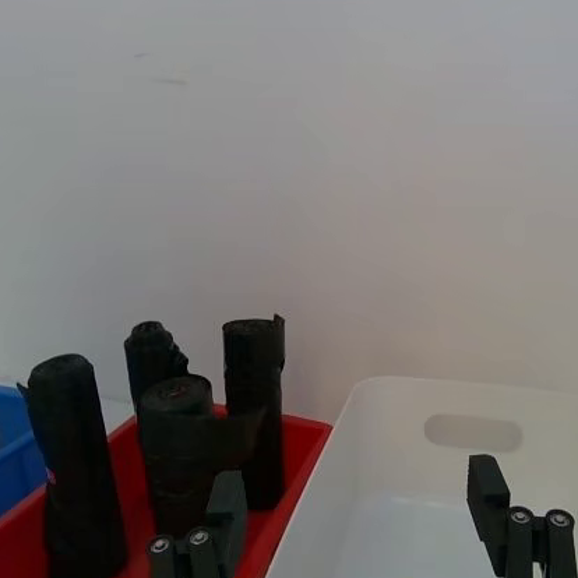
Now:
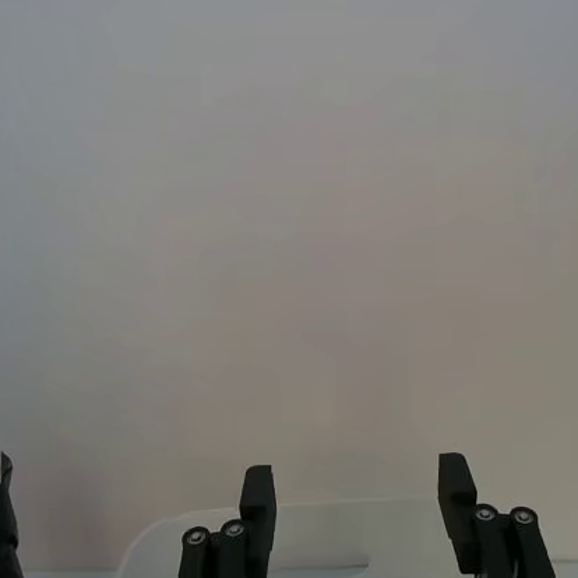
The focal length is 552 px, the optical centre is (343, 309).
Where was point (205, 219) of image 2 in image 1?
[431, 169]
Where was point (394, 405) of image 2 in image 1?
[556, 331]
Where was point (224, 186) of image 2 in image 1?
[448, 145]
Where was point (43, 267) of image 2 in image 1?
[311, 196]
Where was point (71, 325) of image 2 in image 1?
[322, 241]
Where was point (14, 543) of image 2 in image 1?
[281, 367]
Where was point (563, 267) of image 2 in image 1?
out of view
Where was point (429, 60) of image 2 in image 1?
out of view
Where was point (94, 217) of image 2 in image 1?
[352, 162]
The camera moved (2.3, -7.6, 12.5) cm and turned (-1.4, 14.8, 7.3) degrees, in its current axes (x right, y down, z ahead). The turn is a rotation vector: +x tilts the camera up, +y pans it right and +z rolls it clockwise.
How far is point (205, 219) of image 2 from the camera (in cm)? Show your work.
Match in image 1: (431, 169)
Lens distortion: small
Corrected for the turn = (431, 169) rotated by (1.4, -14.8, -7.3) degrees = (269, 154)
Parallax in y = 154 − 219 = -65 px
Pixels from centre = 154 − 309 = -155 px
Depth = (focal length × move down − pixels from centre × move ahead) ÷ parallax = (552 × (-7.6) − (-155) × 12.5) ÷ (-65) = (-4195.2 − (-1937.5)) ÷ (-65) = -2257.7 ÷ (-65) = 34.7 cm
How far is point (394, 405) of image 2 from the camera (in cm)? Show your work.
Match in image 1: (556, 331)
Lens distortion: small
Corrected for the turn = (556, 331) rotated by (1.4, -14.8, -7.3) degrees = (404, 300)
Parallax in y = 300 − 405 = -105 px
Pixels from centre = 300 − 309 = -9 px
Depth = (focal length × move down − pixels from centre × move ahead) ÷ parallax = (552 × (-7.6) − (-9) × 12.5) ÷ (-105) = (-4195.2 − (-112.5)) ÷ (-105) = -4082.7 ÷ (-105) = 38.9 cm
